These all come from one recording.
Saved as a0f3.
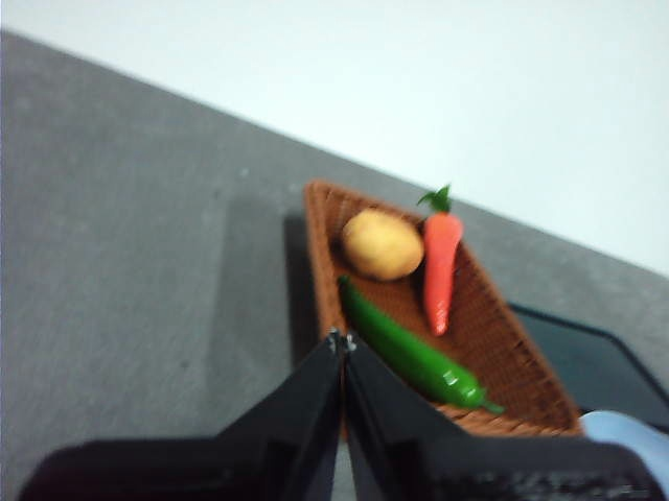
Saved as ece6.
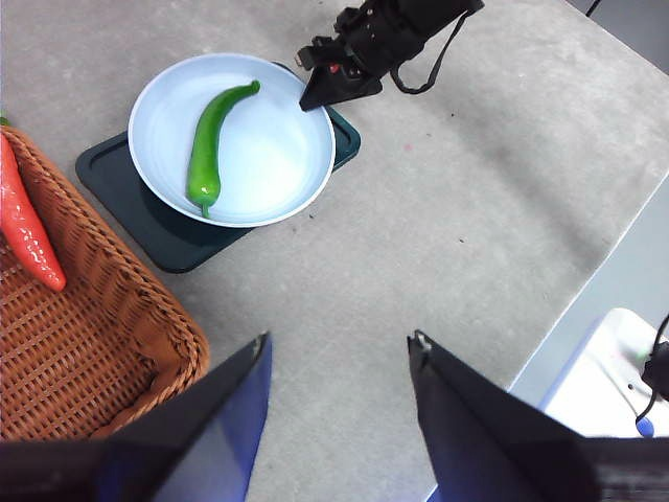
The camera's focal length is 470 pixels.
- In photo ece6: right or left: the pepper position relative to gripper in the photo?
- Left.
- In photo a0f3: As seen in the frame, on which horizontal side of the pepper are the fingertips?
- Left.
